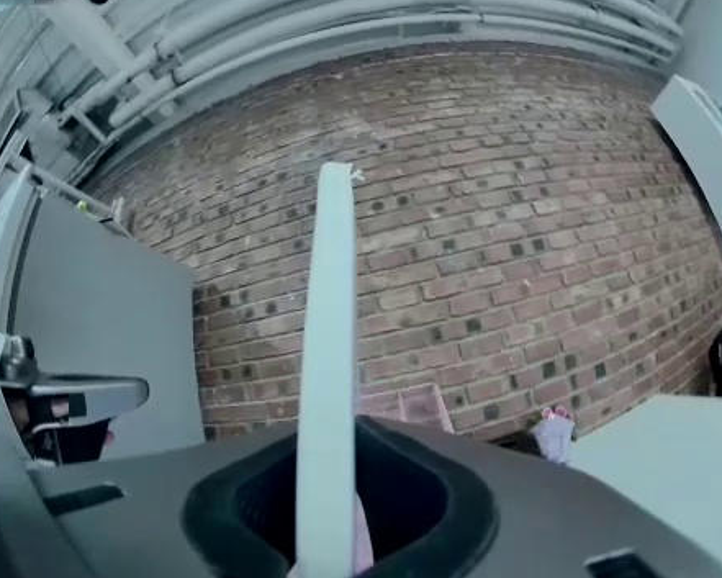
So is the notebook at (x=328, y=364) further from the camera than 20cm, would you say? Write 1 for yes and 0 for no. 0
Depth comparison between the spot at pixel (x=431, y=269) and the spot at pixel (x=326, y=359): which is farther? The spot at pixel (x=431, y=269).
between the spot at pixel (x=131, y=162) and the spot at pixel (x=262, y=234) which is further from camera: The spot at pixel (x=131, y=162).
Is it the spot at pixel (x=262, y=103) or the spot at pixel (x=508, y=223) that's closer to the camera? The spot at pixel (x=508, y=223).
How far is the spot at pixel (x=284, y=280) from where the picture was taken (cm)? Approx. 72.4cm.
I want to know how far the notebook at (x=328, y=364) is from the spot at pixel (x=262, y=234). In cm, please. Approx. 78.2cm.
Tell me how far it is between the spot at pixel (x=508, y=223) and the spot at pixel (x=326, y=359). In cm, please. Approx. 78.4cm.
